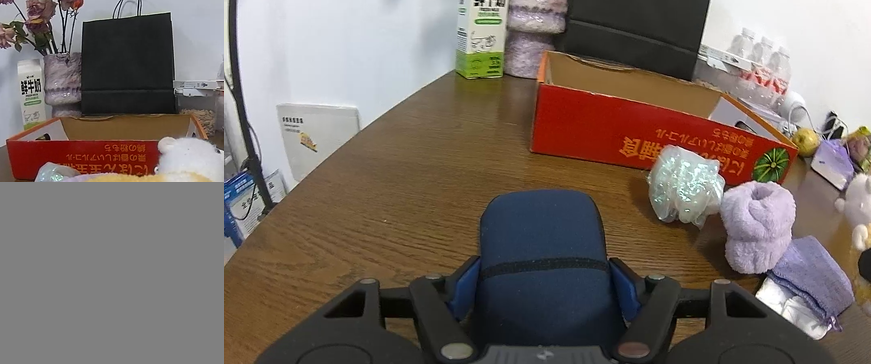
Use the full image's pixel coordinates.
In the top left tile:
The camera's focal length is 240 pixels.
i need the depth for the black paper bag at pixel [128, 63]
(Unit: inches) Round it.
25
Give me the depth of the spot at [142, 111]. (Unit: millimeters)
625
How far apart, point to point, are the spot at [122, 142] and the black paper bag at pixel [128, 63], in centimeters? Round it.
33
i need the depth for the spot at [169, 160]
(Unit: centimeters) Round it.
15
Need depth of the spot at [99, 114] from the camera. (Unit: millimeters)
664
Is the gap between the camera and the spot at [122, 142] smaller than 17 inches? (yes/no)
Yes.
